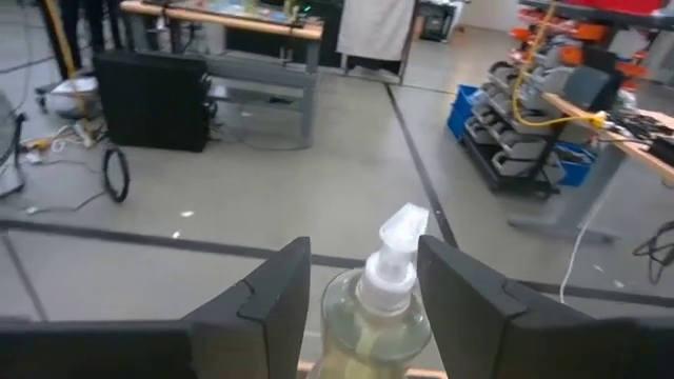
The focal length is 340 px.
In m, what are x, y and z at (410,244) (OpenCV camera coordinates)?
(0.035, 0.025, 0.159)

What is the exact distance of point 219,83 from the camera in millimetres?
2573

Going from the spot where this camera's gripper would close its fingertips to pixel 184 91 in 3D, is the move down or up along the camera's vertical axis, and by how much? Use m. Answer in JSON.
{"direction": "up", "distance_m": 0.628}

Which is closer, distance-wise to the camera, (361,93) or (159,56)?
(159,56)

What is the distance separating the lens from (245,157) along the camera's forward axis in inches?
93.98

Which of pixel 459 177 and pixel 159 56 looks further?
pixel 459 177

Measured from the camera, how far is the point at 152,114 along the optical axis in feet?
6.94

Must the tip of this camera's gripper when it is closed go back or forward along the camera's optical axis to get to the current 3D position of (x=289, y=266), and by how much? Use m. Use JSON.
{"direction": "back", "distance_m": 0.029}

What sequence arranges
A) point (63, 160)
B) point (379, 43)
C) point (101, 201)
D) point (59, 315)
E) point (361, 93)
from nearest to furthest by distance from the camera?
point (59, 315)
point (101, 201)
point (63, 160)
point (361, 93)
point (379, 43)

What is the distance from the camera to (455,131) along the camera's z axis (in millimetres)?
3327

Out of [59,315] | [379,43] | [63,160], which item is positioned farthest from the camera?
[379,43]

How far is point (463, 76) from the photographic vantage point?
5.15m

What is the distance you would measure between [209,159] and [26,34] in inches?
128.97

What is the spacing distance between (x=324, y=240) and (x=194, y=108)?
1180mm

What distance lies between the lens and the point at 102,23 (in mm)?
3086

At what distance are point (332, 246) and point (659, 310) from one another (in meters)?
1.71

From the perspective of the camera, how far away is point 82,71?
9.255 ft

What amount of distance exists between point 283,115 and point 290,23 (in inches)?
32.12

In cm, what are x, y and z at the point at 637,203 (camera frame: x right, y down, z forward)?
(238.5, 9.5, 265.6)

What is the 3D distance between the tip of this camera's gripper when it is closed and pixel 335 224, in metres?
1.82

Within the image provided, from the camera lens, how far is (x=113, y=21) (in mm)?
2367

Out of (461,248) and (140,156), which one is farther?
(140,156)

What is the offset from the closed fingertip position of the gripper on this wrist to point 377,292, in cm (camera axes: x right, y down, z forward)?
(1.1, 3.0, 5.7)

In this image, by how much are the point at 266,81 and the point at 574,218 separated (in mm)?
2246

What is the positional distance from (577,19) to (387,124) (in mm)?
1640

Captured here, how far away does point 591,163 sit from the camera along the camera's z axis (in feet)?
8.61

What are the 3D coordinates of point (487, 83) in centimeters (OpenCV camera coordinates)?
(130.1, -91.9, 289.1)
